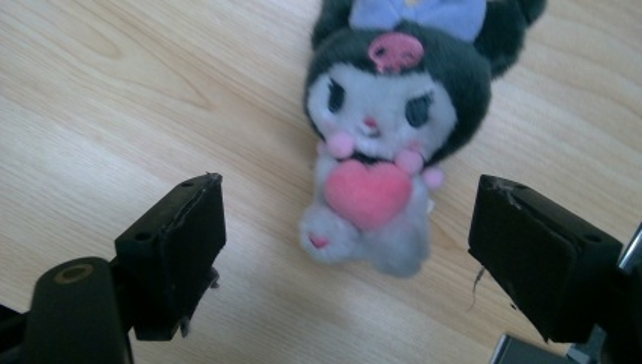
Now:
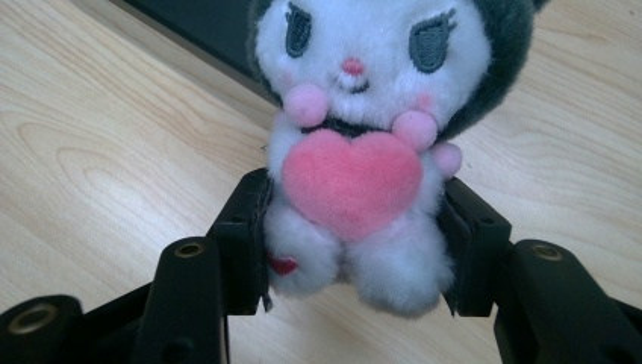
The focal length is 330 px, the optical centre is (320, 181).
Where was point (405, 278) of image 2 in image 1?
moved
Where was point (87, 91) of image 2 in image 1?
out of view
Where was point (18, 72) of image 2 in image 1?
out of view
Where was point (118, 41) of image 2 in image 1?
out of view
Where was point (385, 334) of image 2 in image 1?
hidden
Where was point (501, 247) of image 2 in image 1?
on the gripper
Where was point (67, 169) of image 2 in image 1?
out of view
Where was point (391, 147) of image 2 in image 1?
moved
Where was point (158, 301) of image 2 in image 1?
on the gripper
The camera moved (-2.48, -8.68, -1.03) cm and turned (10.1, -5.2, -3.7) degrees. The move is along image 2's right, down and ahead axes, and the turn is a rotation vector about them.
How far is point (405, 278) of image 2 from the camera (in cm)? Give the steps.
Same point in image 1: it moved, so can't triangulate
Depth ≈ 7.2 cm
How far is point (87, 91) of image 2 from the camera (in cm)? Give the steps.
Same point in image 1: out of view, so can't triangulate
Depth ≈ 19.8 cm
